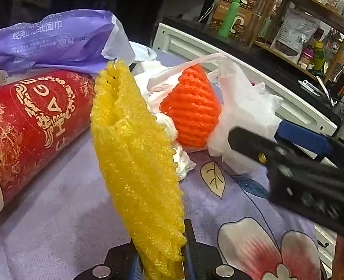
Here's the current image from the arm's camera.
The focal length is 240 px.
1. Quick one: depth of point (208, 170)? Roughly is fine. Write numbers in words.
Twenty-five centimetres.
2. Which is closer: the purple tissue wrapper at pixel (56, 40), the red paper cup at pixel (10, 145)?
The red paper cup.
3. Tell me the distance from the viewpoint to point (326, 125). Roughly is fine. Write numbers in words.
Sixty-four centimetres.
